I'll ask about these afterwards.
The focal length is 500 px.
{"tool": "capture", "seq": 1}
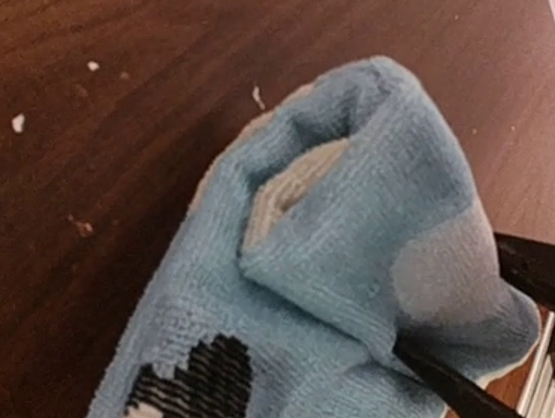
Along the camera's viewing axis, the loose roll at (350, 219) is 10.8cm out.
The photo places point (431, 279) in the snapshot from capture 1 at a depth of 12.7cm.
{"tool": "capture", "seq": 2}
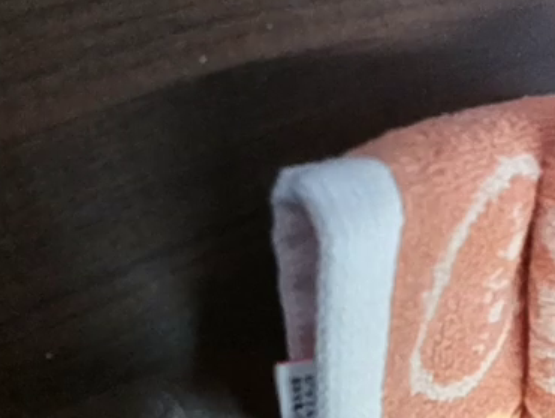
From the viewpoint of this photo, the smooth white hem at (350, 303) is 6.6cm away.
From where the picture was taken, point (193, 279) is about 8.0cm away.
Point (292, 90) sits 8.6cm from the camera.
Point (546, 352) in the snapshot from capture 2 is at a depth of 9.6cm.
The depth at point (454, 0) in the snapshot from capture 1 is 23.6cm.
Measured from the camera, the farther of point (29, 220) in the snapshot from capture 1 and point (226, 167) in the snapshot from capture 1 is point (226, 167) in the snapshot from capture 1.
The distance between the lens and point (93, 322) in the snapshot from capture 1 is 10.1cm.
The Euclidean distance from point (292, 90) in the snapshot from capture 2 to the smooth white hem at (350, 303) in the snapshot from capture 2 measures 3.9cm.
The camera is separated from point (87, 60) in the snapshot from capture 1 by 10.3cm.
